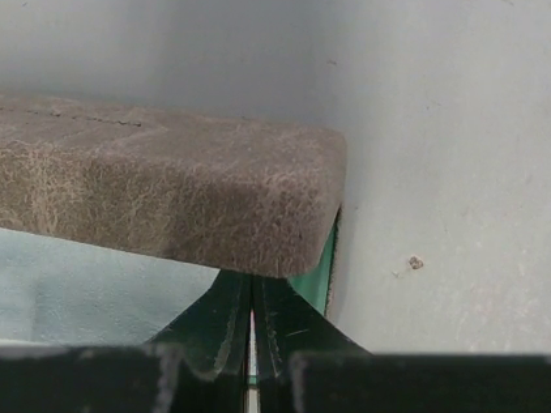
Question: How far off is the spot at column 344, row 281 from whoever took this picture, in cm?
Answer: I'd estimate 16.5 cm.

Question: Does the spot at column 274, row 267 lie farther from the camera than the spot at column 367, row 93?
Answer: No

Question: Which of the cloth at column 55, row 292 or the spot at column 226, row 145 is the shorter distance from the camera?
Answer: The spot at column 226, row 145 is in front.

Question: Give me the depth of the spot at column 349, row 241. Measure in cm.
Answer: That's 16.3 cm.

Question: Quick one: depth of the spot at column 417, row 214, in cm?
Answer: That's 15.8 cm.

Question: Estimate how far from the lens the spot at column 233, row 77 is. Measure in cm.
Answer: Depth: 16.5 cm.

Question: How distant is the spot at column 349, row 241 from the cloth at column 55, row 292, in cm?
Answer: My estimate is 10.2 cm.

